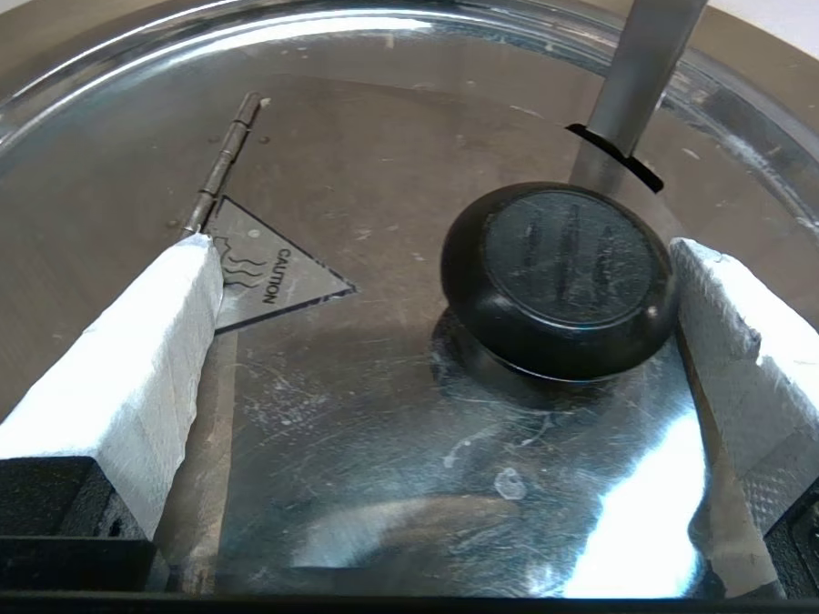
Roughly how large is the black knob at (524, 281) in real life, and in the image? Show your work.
True span ≈ 4.2 cm
Opposite edges: (442, 281), (674, 281)
Span in the image = 674 - 442 = 232 px
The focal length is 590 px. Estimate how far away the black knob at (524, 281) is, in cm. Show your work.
Distance from the camera = focal length · true span / span in the image = 590 · 4.2 / 232 = 10.7 cm
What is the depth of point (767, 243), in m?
0.142
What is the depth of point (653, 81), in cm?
14.3
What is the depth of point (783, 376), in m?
0.087
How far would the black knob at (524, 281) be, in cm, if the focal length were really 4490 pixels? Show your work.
Distance from the camera = focal length · true span / span in the image = 4490 · 4.2 / 232 = 81.3 cm
